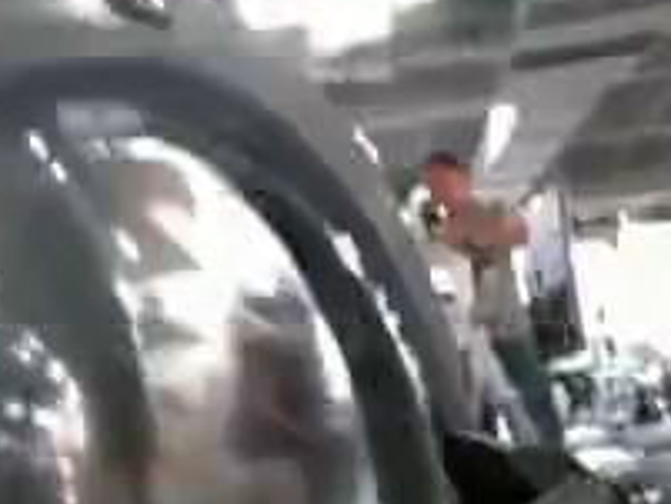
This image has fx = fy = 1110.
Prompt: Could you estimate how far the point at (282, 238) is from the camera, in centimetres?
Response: 54.4 cm.

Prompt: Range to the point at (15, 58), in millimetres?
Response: 424 mm.

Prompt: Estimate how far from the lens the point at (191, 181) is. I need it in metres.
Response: 0.513 m.

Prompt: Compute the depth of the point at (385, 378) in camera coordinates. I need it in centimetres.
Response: 56.0 cm.

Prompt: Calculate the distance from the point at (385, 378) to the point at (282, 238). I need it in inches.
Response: 3.4 in.

